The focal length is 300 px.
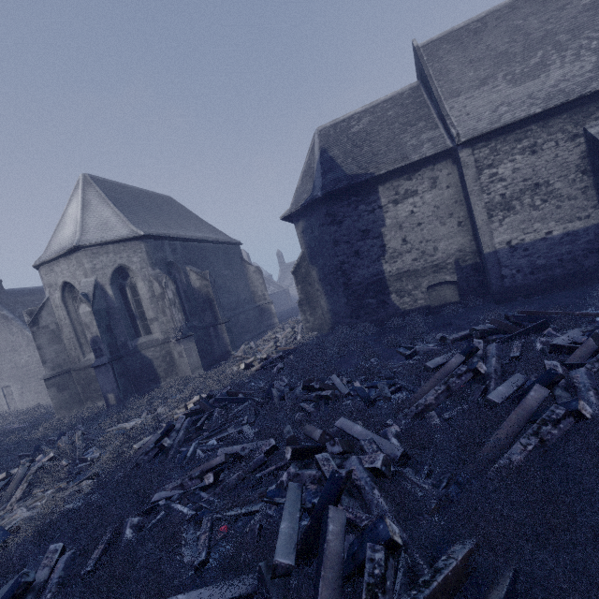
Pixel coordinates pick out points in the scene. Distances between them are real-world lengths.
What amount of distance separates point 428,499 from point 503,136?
13861 millimetres

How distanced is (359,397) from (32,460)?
9294 millimetres

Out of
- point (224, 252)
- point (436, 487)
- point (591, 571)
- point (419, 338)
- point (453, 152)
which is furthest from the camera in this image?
point (224, 252)

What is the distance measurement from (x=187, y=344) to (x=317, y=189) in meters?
9.85

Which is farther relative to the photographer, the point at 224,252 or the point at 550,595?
the point at 224,252

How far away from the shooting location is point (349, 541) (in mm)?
3186

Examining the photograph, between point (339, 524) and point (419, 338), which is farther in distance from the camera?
point (419, 338)

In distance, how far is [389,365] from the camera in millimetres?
8805

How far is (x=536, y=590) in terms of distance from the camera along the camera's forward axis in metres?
2.44

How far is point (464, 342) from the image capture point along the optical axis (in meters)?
8.55

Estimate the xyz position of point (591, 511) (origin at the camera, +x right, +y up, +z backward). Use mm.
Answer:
(2829, -2050, -2896)

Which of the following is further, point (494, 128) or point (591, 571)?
point (494, 128)

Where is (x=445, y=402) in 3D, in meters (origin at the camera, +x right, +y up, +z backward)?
(2.83, -2.00, -5.78)

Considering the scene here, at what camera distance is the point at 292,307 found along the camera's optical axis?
4588 centimetres

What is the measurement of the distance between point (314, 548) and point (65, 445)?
984cm

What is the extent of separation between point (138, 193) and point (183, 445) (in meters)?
17.2

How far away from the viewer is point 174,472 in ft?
20.2

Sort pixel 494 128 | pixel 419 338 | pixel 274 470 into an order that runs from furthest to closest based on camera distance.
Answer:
pixel 494 128 → pixel 419 338 → pixel 274 470

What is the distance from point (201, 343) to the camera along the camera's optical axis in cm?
1680

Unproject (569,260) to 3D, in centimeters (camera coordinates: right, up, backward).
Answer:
(1069, 154, -1186)

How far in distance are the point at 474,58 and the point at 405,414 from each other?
16.6 meters

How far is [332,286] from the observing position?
1633cm

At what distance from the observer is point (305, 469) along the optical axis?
486 cm
